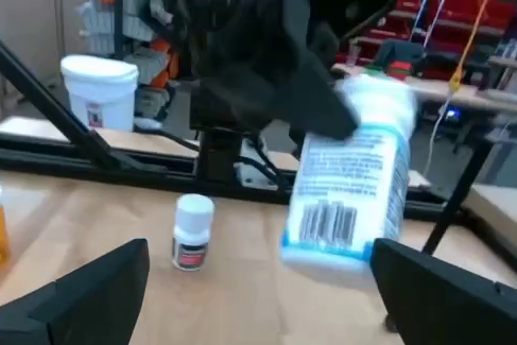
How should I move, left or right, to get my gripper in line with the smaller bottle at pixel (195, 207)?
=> left
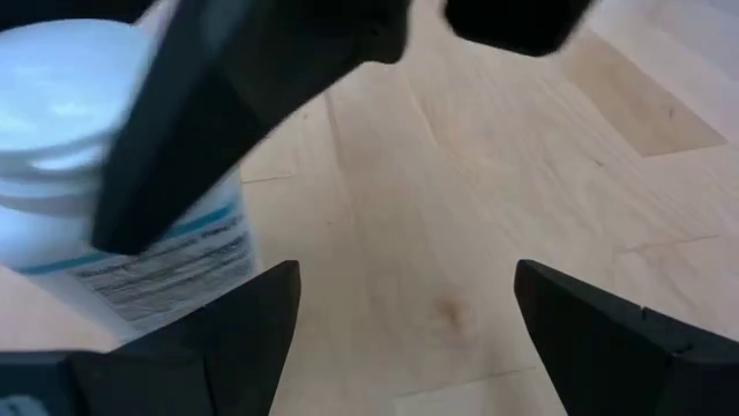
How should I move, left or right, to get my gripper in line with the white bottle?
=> left
